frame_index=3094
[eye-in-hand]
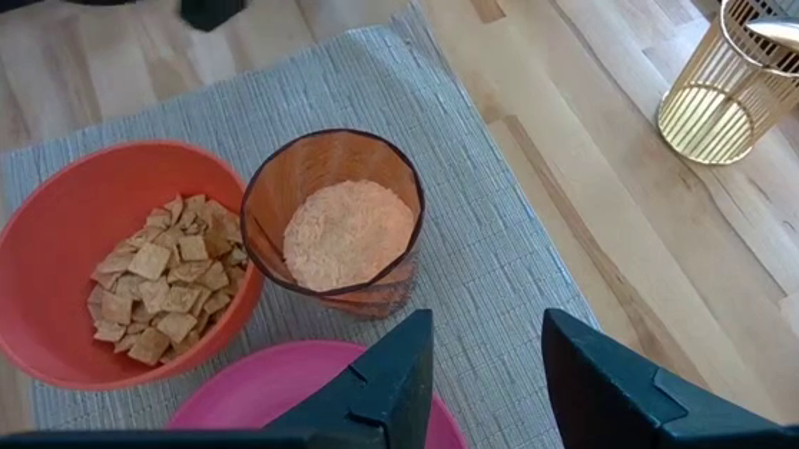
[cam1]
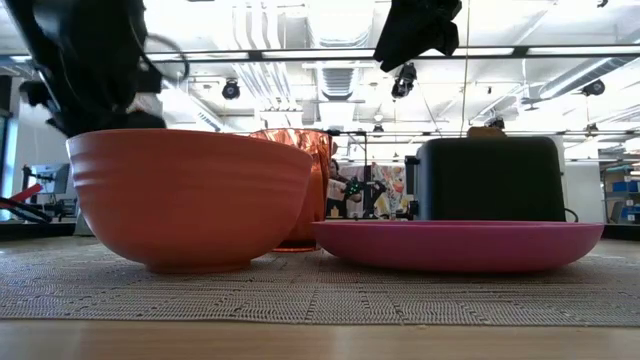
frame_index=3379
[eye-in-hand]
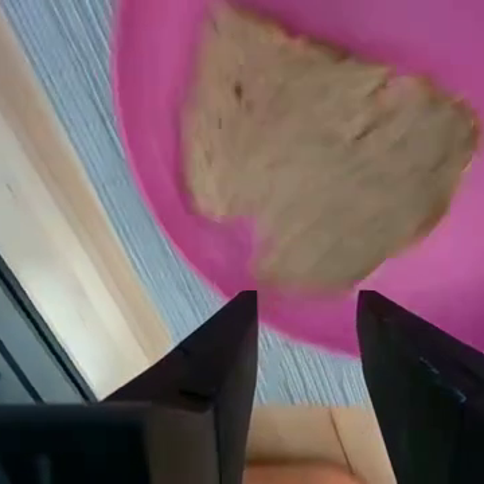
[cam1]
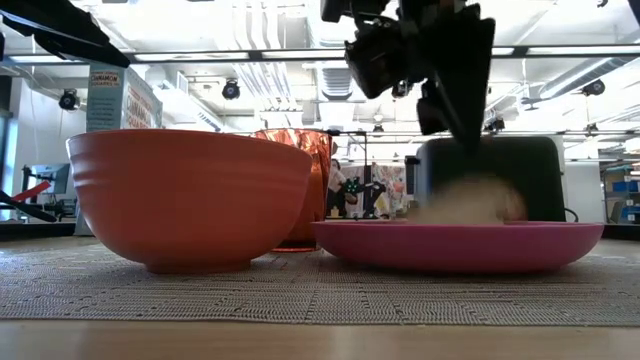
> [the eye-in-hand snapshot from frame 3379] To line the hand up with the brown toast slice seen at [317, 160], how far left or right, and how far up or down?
right: 0.2 in; up: 1.0 in
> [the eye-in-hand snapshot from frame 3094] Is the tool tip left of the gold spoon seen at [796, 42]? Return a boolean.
true
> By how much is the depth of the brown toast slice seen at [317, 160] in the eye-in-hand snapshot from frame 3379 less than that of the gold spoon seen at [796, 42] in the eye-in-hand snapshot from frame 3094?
1.6 in
